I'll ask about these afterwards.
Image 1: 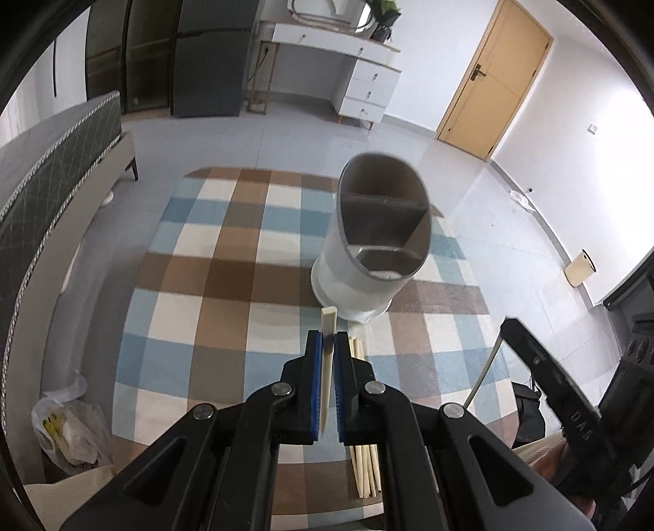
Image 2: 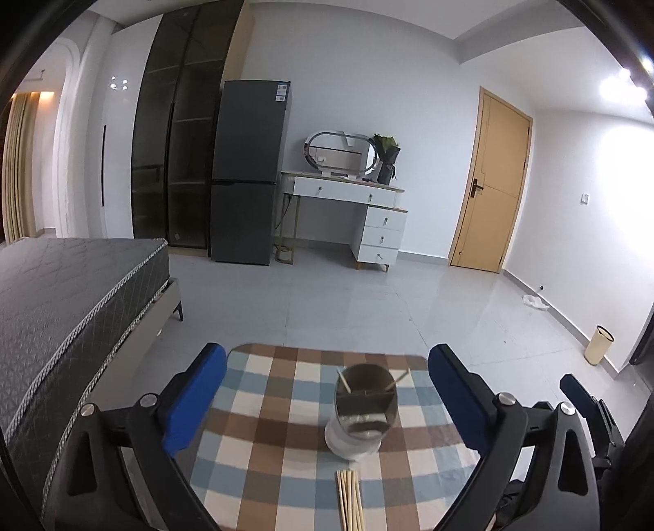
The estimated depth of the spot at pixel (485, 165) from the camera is 84.5 in.
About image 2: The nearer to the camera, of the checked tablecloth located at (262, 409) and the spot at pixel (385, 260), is the checked tablecloth located at (262, 409).
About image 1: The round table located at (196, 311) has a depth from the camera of 11.2 in.
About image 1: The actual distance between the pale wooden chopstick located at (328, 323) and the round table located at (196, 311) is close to 8.8 in.
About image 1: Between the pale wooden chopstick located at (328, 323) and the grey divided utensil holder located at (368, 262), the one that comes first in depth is the pale wooden chopstick.
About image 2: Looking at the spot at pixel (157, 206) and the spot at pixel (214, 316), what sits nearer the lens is the spot at pixel (214, 316).
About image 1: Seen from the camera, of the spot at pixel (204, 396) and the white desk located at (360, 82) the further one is the white desk located at (360, 82).
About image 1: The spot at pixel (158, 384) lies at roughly 8.6 in from the camera.
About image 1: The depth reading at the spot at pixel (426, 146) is 75.0 in.
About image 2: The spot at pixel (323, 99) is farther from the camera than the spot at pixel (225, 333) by 24.7 in.
